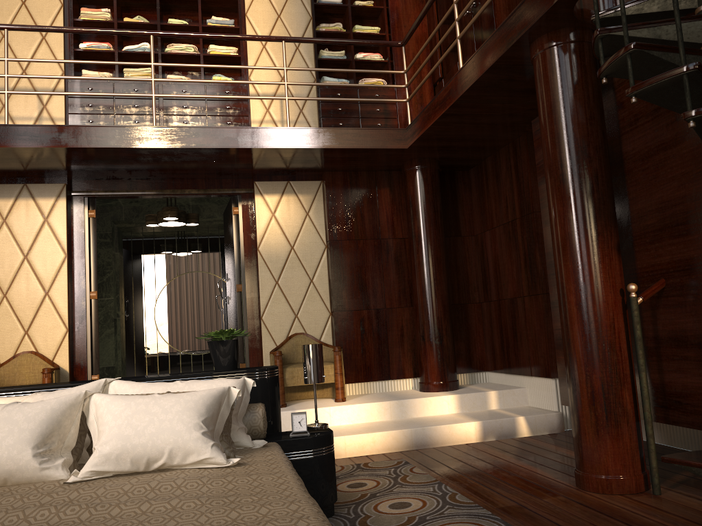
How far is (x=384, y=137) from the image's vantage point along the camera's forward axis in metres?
4.75

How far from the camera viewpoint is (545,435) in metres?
4.23

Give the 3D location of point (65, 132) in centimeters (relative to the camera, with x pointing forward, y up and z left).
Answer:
(423, 90, 198)

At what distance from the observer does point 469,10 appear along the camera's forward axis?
4989 millimetres

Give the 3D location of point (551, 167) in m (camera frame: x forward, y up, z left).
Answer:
(3.00, 0.47, -0.99)

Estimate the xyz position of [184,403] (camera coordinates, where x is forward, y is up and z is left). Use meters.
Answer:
(2.13, -0.49, 0.58)

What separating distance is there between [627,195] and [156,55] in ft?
13.6

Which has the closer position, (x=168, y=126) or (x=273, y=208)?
(x=168, y=126)

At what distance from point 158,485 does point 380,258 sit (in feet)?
12.0

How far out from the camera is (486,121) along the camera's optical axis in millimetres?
4257

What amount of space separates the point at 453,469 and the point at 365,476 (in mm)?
497

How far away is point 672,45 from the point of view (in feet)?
8.41

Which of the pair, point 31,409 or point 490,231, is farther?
point 490,231

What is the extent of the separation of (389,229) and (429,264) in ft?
1.84

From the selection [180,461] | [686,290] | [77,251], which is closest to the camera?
[180,461]

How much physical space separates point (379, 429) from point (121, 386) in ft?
6.62

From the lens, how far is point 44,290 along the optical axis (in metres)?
4.76

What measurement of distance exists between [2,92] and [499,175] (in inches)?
147

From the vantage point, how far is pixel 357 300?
520cm

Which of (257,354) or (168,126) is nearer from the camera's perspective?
(168,126)

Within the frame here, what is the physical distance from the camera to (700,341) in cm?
262

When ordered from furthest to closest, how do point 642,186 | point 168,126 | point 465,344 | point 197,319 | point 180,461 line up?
point 197,319 → point 465,344 → point 168,126 → point 642,186 → point 180,461

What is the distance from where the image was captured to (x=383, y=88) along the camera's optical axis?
5682mm
